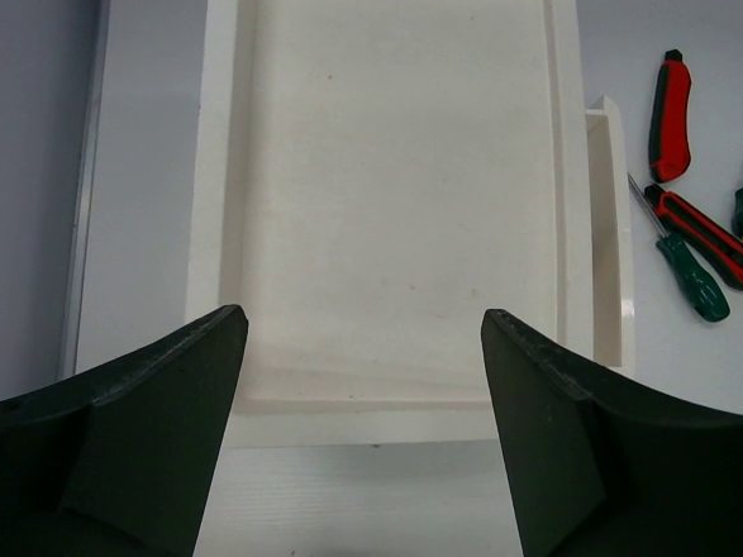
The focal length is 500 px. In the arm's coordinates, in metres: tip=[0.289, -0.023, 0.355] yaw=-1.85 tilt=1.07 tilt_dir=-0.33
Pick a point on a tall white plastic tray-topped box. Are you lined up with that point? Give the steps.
Tall white plastic tray-topped box: pixel (393, 167)
Spot straight below the gripper: (352, 331)
Offset right in the image: about 0.020 m
Offset up in the image: about 0.085 m
Image right, in the arm's axes = (cos(yaw), sin(yaw)) = (cos(-1.85), sin(-1.85)) = (-0.276, -0.961)
Image up, in the arm's axes = (-sin(yaw), cos(yaw)) = (0.961, -0.276)
Move = offset right * image right + offset up * image up = 0.020 * (-0.276, -0.961) + 0.085 * (0.961, -0.276) = (0.076, -0.043) m
Target = tip + move = (0.289, -0.023) + (0.076, -0.043) = (0.365, -0.066) m
Distance to move = sqrt(0.076^2 + (-0.043)^2) = 0.087 m
Lined up (within 0.02 m)? 0.087 >= 0.02, so no
